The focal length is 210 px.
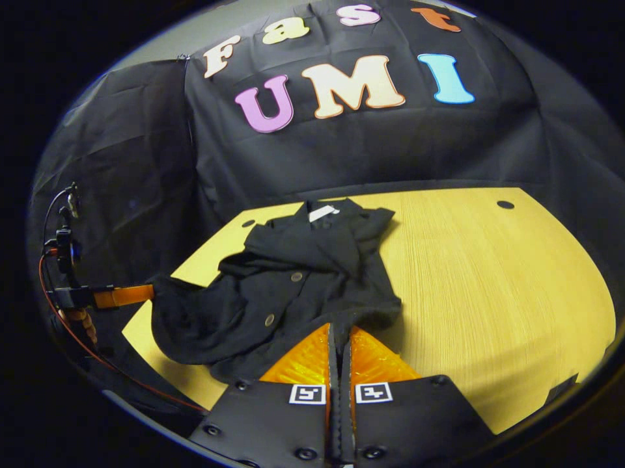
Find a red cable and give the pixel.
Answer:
(73, 332)

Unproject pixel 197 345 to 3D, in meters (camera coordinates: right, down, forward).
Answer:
(-0.174, 0.176, 0.238)

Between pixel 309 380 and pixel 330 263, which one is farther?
pixel 330 263

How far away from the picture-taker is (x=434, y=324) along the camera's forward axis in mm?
217

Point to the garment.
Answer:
(305,286)

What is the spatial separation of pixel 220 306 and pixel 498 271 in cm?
48.7

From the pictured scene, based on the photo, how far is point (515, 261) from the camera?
9.57 inches

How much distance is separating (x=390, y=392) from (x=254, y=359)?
24.3cm

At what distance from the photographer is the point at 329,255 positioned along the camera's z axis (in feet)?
1.206

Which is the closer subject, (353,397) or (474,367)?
(353,397)

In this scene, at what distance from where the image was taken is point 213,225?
3.862 ft

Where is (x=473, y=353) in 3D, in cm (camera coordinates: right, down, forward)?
(18.2, 15.1, 15.3)

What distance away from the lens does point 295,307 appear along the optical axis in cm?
31.5

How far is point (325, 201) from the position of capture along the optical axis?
72.9 centimetres

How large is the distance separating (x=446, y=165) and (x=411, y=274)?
700mm

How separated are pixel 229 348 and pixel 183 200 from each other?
3.336 ft

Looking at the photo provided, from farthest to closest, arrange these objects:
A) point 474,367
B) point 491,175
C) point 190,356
point 491,175 → point 190,356 → point 474,367

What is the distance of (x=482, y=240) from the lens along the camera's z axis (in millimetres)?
326

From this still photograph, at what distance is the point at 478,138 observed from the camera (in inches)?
23.39
